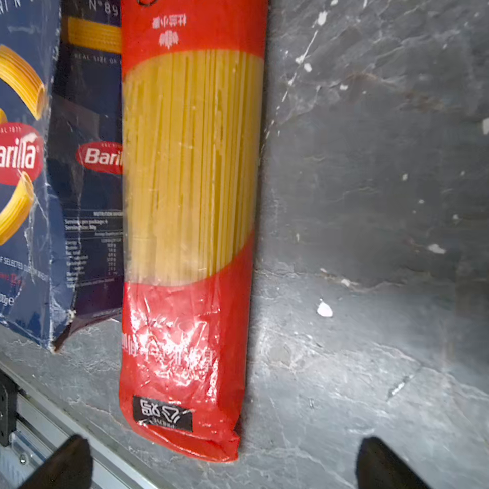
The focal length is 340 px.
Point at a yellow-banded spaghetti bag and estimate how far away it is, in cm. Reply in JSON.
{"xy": [194, 1], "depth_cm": 16.1}
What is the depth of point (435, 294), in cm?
14.4
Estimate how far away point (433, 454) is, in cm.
15.0
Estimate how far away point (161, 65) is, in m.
0.17
